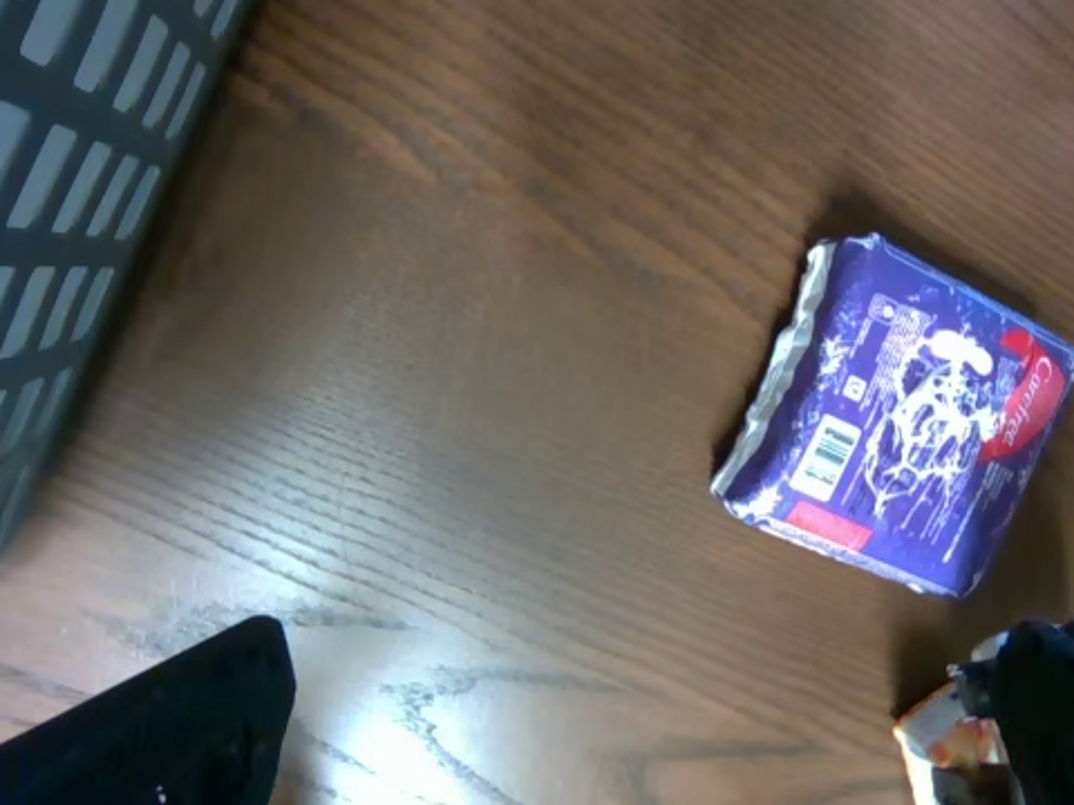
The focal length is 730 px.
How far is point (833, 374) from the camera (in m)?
0.293
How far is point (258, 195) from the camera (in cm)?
28.5
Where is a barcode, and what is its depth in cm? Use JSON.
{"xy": [824, 461], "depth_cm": 29.6}
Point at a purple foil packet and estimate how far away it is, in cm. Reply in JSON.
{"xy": [914, 390], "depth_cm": 30.0}
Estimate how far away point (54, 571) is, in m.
0.286
